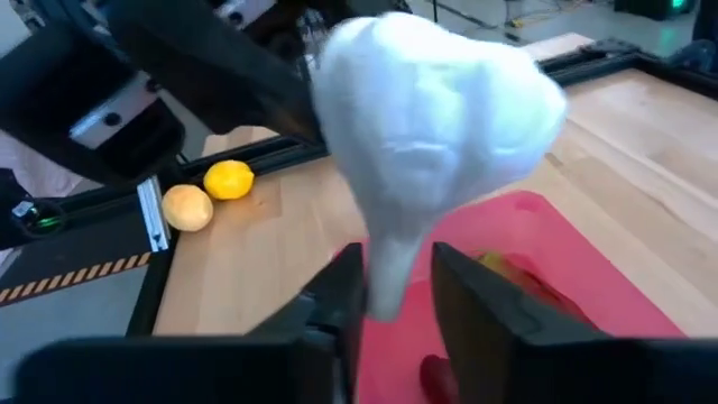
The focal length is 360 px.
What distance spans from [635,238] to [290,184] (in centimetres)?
40.3

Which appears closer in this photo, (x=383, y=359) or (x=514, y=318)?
(x=514, y=318)

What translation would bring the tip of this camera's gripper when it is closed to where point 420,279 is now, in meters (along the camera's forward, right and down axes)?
(0.241, 0.050, 0.055)

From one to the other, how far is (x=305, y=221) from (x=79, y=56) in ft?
1.102

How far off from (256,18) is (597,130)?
472mm

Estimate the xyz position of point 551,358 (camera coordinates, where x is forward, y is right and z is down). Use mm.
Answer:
(48, 26, 20)

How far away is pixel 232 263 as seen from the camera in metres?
0.425

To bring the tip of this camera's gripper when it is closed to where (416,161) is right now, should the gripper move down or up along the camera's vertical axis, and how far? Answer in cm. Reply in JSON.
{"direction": "up", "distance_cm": 2.7}

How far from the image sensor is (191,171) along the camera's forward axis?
561 mm

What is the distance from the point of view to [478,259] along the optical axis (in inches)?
12.52

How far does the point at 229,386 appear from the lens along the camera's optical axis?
0.124 ft

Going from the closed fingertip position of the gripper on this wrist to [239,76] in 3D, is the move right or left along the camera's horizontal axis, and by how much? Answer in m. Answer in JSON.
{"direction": "left", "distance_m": 0.045}

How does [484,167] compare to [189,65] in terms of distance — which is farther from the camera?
[189,65]

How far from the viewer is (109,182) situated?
151 mm

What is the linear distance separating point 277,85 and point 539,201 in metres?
0.276

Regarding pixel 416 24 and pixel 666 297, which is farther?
pixel 666 297

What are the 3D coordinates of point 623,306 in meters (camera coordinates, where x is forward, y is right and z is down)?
(0.243, 0.178, 0.069)

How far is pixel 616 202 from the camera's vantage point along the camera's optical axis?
1.219ft

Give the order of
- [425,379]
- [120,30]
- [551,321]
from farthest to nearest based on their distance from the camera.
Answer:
[425,379] > [120,30] > [551,321]

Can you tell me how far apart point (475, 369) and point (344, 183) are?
0.427m

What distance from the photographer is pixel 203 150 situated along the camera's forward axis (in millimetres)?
663

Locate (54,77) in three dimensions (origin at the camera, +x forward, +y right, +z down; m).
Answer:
(0.122, -0.102, -0.042)

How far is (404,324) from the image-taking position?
1.043 feet

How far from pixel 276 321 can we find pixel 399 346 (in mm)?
264

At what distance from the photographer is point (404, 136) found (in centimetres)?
7.1

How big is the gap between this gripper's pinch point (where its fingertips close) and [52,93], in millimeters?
128

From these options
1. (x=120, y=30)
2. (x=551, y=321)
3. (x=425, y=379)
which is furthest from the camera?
(x=425, y=379)
